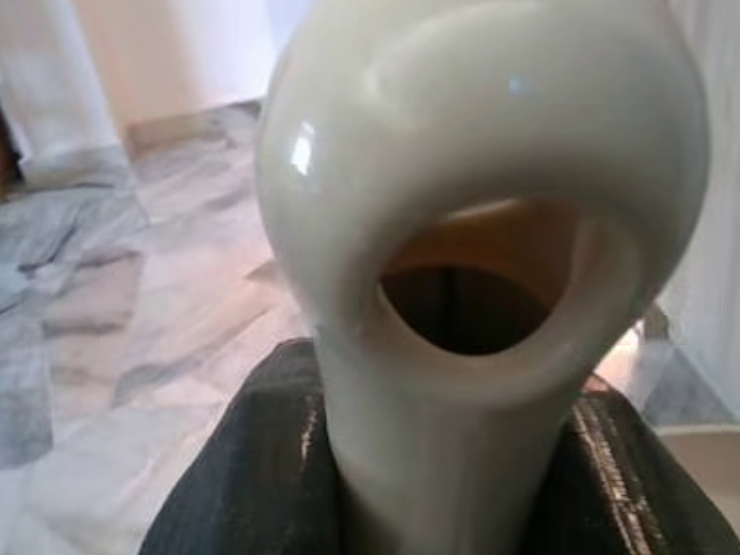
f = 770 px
The estimated depth of point (703, 25) from the camera is 944 millimeters.
Along the camera's viewing axis, point (450, 446) is 61 millimeters out.
Seen from the camera, point (578, 42) lies at a depth of 59 millimeters.
Measured from the camera, point (420, 501) is 66 millimeters away.
